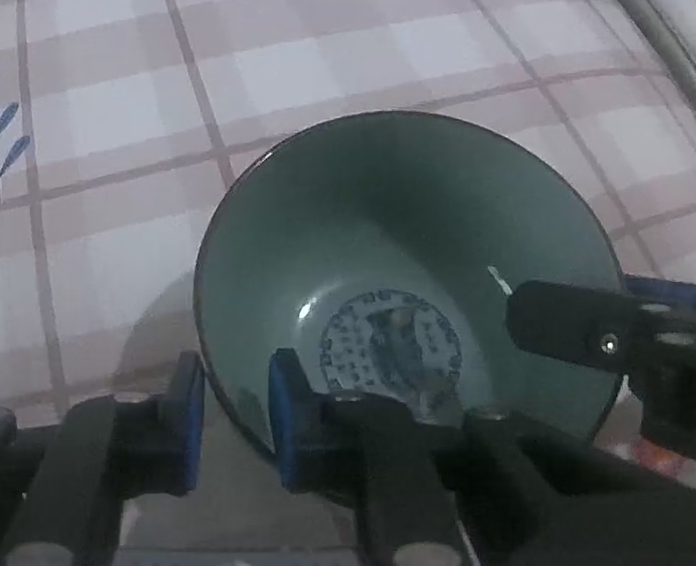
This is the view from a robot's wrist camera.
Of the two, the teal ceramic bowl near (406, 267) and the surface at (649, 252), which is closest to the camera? the teal ceramic bowl near (406, 267)
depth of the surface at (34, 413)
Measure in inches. about 7.6 in
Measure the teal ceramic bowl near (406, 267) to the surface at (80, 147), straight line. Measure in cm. about 13.9 cm
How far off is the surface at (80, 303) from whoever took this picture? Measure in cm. about 21.2 cm
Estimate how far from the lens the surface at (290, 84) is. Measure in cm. about 26.9 cm
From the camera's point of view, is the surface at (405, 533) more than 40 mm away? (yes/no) yes
